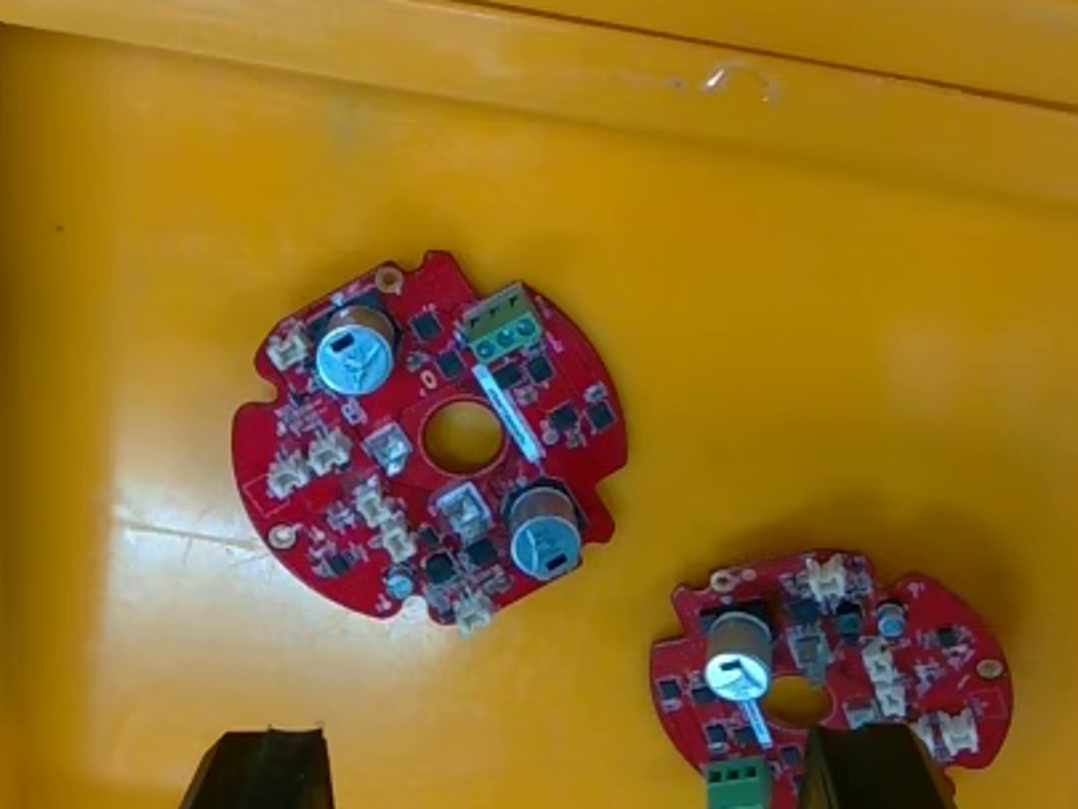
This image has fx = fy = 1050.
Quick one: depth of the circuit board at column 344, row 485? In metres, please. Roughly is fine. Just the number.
0.25
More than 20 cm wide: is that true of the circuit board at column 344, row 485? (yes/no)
No.
